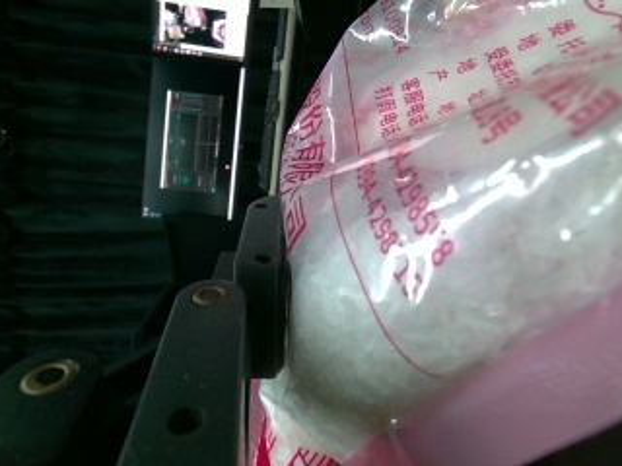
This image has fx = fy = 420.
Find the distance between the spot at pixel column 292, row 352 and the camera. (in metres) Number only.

0.1

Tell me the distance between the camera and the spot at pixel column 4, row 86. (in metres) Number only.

2.1

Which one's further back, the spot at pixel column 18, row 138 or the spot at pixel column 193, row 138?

spot at pixel column 18, row 138

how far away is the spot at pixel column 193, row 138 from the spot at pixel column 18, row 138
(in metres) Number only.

1.1

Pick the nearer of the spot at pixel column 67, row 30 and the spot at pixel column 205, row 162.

spot at pixel column 205, row 162

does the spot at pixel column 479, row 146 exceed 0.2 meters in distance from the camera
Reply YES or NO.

NO.

